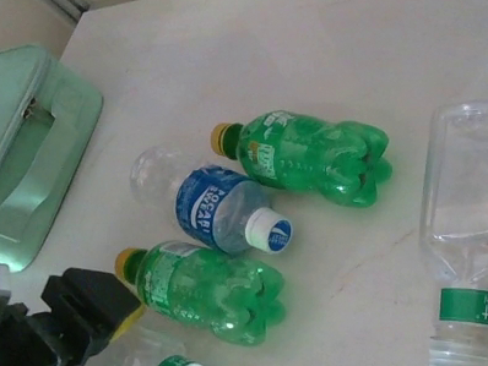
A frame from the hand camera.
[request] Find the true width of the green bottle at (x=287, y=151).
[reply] 55 mm.
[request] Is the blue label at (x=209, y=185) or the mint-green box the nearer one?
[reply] The blue label.
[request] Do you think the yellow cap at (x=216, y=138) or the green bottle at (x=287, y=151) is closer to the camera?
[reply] The green bottle.
